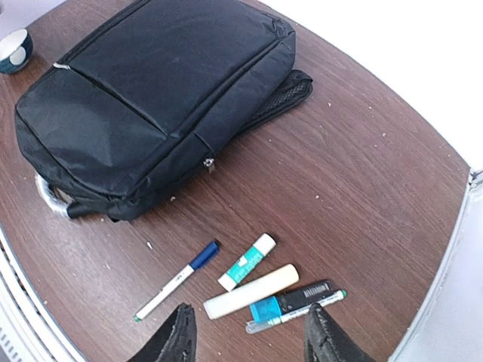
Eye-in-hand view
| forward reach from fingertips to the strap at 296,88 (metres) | 0.353 |
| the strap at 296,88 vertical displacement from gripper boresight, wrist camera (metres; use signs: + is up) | +0.065 |
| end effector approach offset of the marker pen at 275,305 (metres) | 0.131 |
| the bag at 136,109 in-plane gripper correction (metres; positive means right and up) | (-0.128, +0.052) |
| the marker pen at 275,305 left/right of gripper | right |
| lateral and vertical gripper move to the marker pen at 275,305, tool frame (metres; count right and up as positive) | (+0.034, -0.160) |
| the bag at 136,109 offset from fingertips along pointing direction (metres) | 0.219 |
